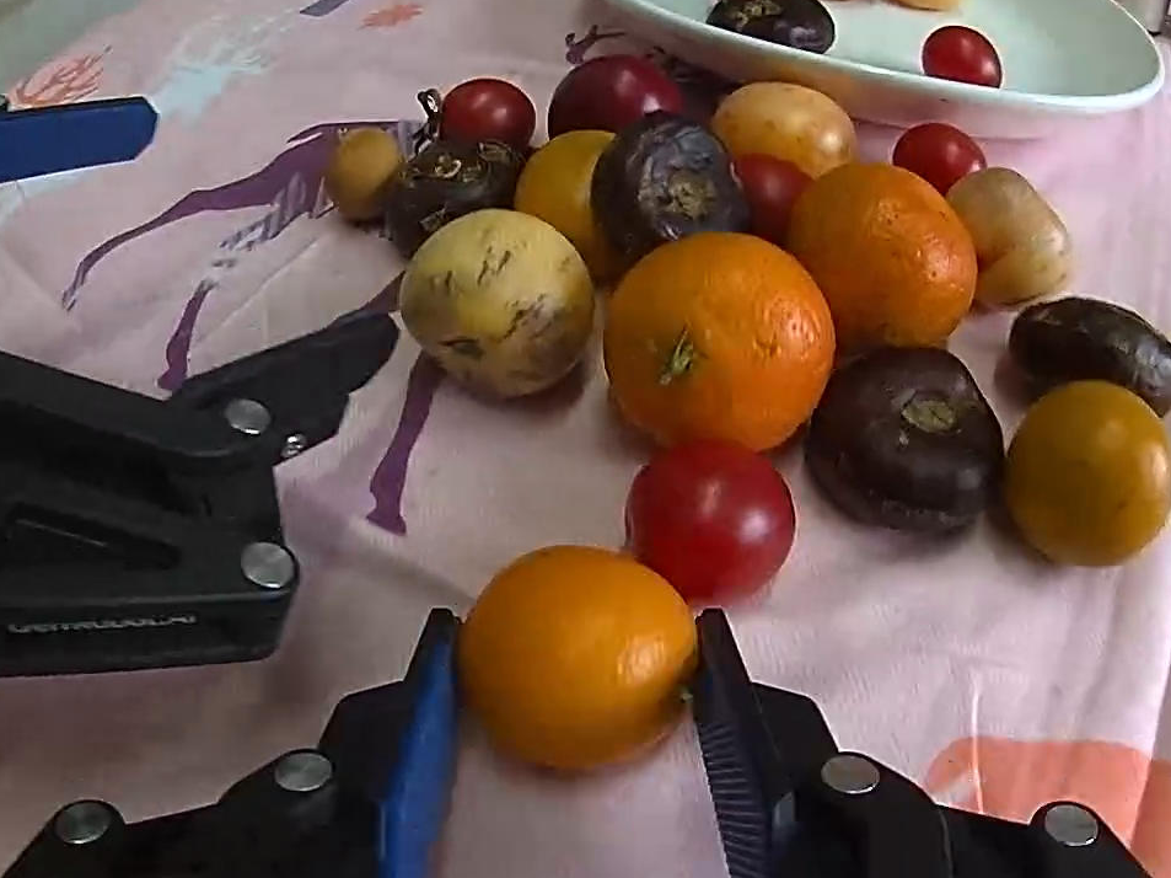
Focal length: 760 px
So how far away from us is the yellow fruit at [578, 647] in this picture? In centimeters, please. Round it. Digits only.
11
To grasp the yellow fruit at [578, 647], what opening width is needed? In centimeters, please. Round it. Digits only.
4
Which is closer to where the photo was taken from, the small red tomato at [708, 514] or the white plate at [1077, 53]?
small red tomato
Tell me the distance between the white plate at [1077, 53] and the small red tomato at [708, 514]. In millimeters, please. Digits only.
308
